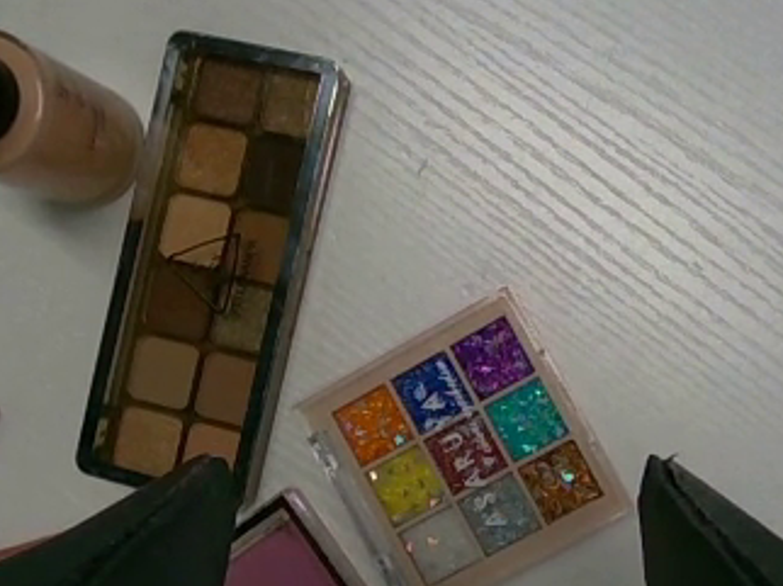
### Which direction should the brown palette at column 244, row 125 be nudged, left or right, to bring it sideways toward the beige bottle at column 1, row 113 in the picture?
left

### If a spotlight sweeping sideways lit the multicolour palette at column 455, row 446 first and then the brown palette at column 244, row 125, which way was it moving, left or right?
left

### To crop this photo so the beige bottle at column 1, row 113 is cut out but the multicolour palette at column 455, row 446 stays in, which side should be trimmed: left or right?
left

